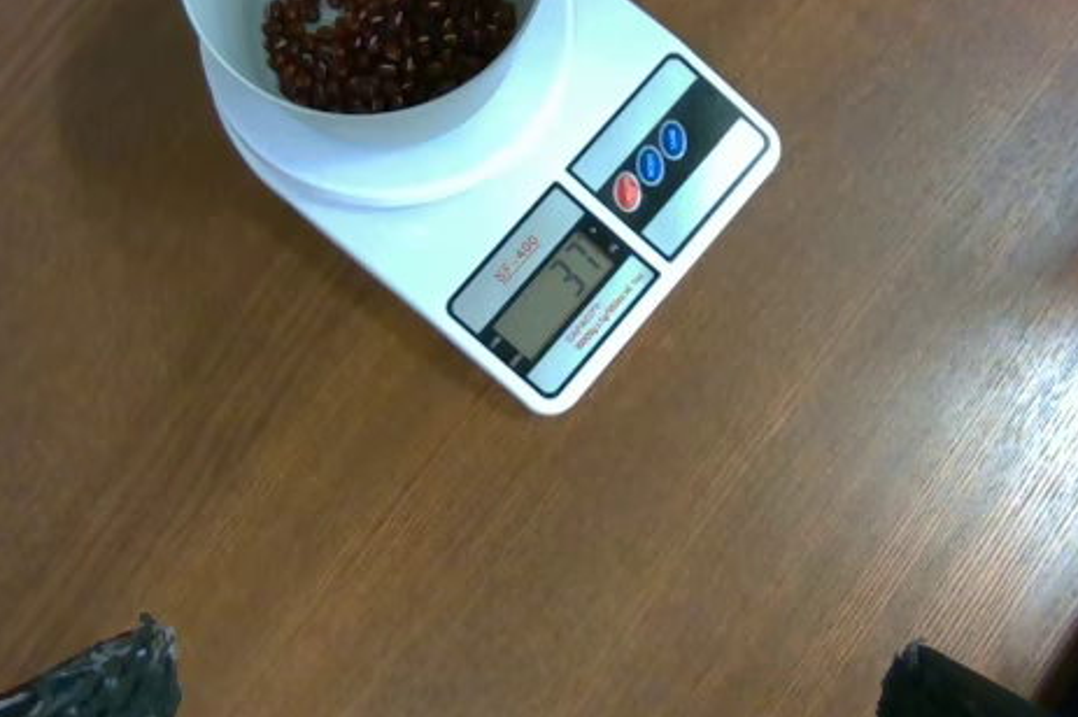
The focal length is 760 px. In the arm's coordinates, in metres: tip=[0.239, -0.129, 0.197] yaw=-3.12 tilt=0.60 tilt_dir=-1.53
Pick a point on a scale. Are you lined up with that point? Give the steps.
Scale: pixel (532, 224)
Spot straight below the gripper: (544, 572)
Gap right in the picture: about -0.006 m
Gap up in the picture: about 0.135 m
Picture right, in the arm's axes = (cos(yaw), sin(yaw)) = (cos(-3.12), sin(-3.12)) = (-1.000, -0.022)
Picture up, in the arm's axes = (-sin(yaw), cos(yaw)) = (0.022, -1.000)
Move = gap right * picture right + gap up * picture up = -0.006 * (-1.000, -0.022) + 0.135 * (0.022, -1.000) = (0.009, -0.135) m
New position = tip + move = (0.239, -0.129) + (0.009, -0.135) = (0.248, -0.264) m
Distance to move = sqrt(0.009^2 + (-0.135)^2) = 0.135 m
Lined up (within 0.02 m)? 0.135 >= 0.02, so no
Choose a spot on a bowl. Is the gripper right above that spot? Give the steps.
Bowl: pixel (227, 29)
Spot straight below the gripper: (544, 572)
Gap right in the picture: about -0.107 m
Gap up in the picture: about 0.182 m
Picture right, in the arm's axes = (cos(yaw), sin(yaw)) = (cos(-3.12), sin(-3.12)) = (-1.000, -0.022)
Picture up, in the arm's axes = (-sin(yaw), cos(yaw)) = (0.022, -1.000)
Move = gap right * picture right + gap up * picture up = -0.107 * (-1.000, -0.022) + 0.182 * (0.022, -1.000) = (0.111, -0.180) m
New position = tip + move = (0.239, -0.129) + (0.111, -0.180) = (0.350, -0.309) m
Distance to move = sqrt(0.111^2 + (-0.180)^2) = 0.211 m
Lined up (within 0.02 m)? 0.211 >= 0.02, so no
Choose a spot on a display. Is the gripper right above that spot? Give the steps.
Display: pixel (564, 285)
Spot straight below the gripper: (544, 572)
Gap right in the picture: about 0.007 m
Gap up in the picture: about 0.112 m
Picture right, in the arm's axes = (cos(yaw), sin(yaw)) = (cos(-3.12), sin(-3.12)) = (-1.000, -0.022)
Picture up, in the arm's axes = (-sin(yaw), cos(yaw)) = (0.022, -1.000)
Move = gap right * picture right + gap up * picture up = 0.007 * (-1.000, -0.022) + 0.112 * (0.022, -1.000) = (-0.005, -0.112) m
New position = tip + move = (0.239, -0.129) + (-0.005, -0.112) = (0.234, -0.241) m
Distance to move = sqrt((-0.005)^2 + (-0.112)^2) = 0.112 m
Lined up (within 0.02 m)? 0.112 >= 0.02, so no
